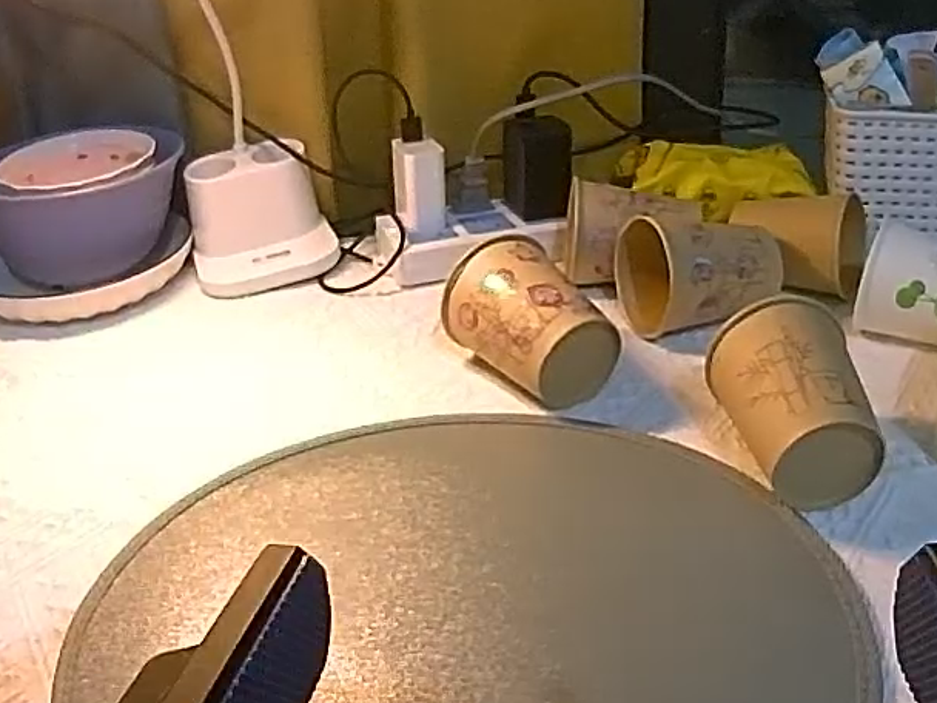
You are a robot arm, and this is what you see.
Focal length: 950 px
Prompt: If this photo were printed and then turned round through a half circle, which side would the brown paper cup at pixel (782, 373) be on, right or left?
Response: left

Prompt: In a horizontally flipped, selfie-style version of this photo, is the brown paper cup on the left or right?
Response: left

